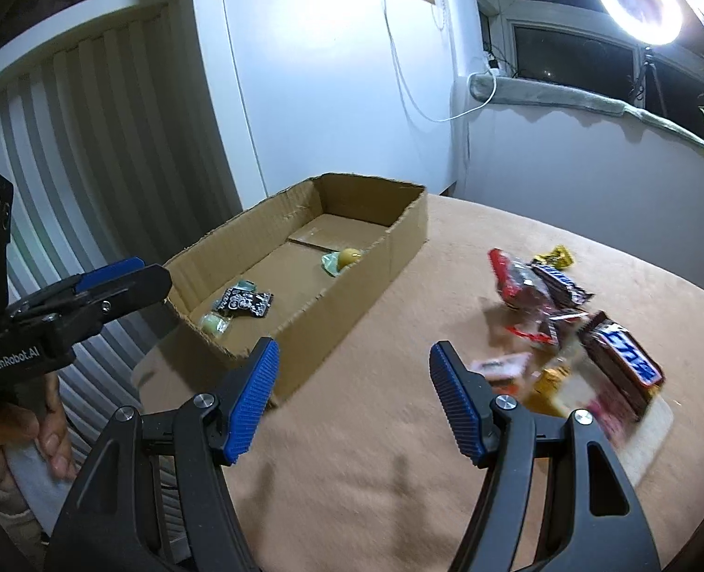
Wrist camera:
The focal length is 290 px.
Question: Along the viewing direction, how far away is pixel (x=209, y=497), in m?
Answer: Roughly 0.04 meters.

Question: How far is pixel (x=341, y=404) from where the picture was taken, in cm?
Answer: Roughly 18 centimeters.

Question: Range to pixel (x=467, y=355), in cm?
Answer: Roughly 20 centimeters.

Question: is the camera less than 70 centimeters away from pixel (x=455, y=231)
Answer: Yep.

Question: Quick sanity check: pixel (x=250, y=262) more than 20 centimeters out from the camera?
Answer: Yep.

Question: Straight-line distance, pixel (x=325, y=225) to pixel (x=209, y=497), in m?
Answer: Roughly 0.35 meters.

